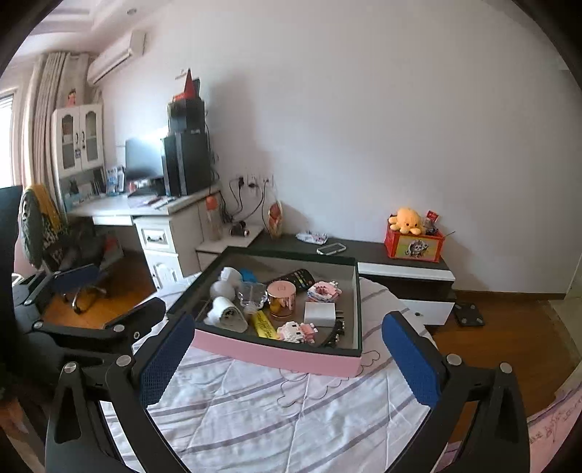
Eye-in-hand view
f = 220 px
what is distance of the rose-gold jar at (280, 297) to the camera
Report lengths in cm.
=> 33 centimeters
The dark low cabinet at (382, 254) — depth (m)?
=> 1.19 meters
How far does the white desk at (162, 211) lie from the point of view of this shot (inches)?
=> 38 inches
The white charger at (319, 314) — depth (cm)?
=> 33 centimeters
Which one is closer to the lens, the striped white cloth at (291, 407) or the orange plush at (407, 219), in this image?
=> The striped white cloth
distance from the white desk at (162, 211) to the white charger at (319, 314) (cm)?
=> 95 centimeters
